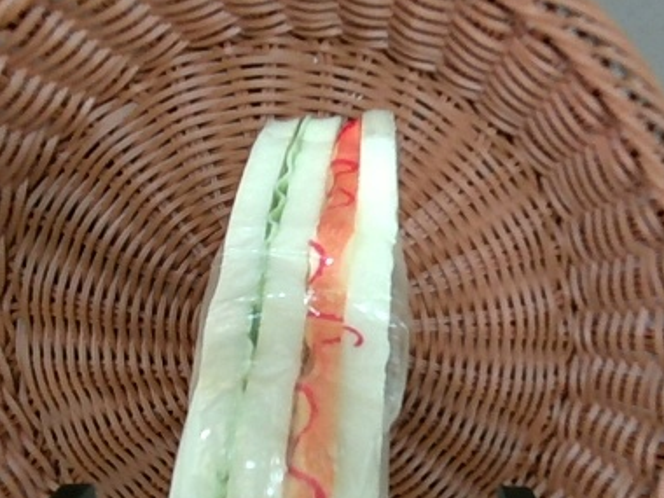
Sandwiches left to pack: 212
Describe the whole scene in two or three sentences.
A sandwich in clear plastic wrap lies in a round, brown woven basket. Its pale slices hold a thin wavy green layer on one side and an orange-red layer with stringy red bits on the other. A small patch of grey surface shows beyond the basket's rim at the top right.
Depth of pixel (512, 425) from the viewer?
26.0 cm
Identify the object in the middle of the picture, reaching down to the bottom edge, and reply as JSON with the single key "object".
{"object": "sandwich in clear plastic wrap"}
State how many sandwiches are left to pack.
There are 212 sandwiches left to pack.
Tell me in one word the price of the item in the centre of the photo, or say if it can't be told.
Unknown
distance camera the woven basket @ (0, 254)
26.0 cm
